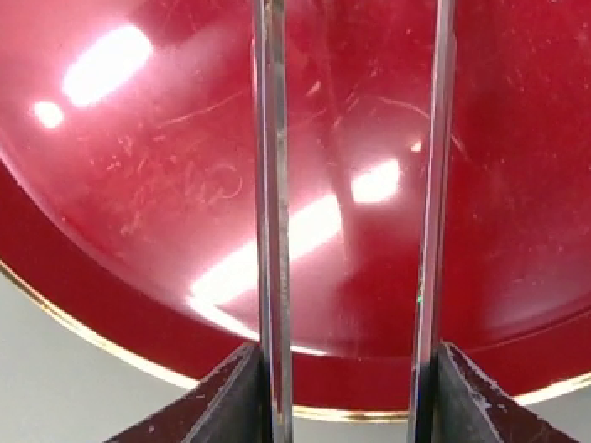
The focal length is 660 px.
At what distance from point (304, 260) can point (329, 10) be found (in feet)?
0.234

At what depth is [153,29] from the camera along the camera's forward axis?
0.661 feet

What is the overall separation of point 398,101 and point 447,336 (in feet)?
0.226

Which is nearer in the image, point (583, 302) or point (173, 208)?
point (583, 302)

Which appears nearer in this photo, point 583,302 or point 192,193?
point 583,302

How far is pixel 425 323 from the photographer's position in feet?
0.607

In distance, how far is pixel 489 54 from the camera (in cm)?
18.1

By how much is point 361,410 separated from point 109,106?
0.382ft

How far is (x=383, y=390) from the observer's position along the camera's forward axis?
0.584ft

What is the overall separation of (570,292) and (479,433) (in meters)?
0.103

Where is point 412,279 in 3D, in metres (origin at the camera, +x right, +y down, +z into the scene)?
(0.034, 0.017, 0.189)

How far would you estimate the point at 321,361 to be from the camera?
0.192 meters

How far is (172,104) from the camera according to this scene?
20.2 cm

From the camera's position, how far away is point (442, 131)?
18.4cm

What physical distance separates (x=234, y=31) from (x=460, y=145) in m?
0.073

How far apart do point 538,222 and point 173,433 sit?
0.414 feet

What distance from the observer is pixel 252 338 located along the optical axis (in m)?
0.198

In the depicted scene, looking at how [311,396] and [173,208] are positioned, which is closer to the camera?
[311,396]

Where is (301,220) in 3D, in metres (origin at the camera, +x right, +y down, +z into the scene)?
(0.002, 0.000, 0.195)

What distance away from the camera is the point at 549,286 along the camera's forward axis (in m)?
0.180

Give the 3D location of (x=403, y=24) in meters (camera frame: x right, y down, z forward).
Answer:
(0.031, -0.055, 0.186)
